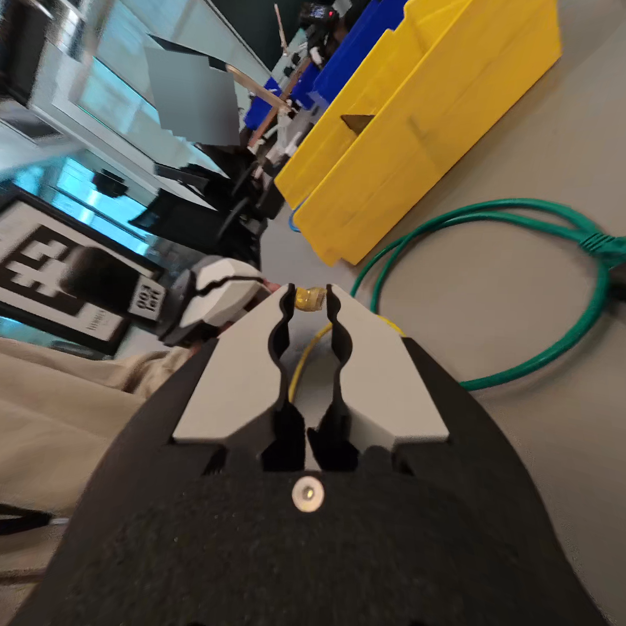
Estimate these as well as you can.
Is the surface at x=277, y=102 at a shallower depth than the yellow plug at x=309, y=298? Write 1 for yes and 0 for no.

0

what depth is the surface at x=99, y=403 at

0.312 meters

From where this photo was taken, how far away is the surface at x=464, y=333?

0.187 meters

For this image, determine the depth of the surface at x=111, y=202.

4.351 meters

Camera distance of the surface at x=590, y=229?

0.155 meters

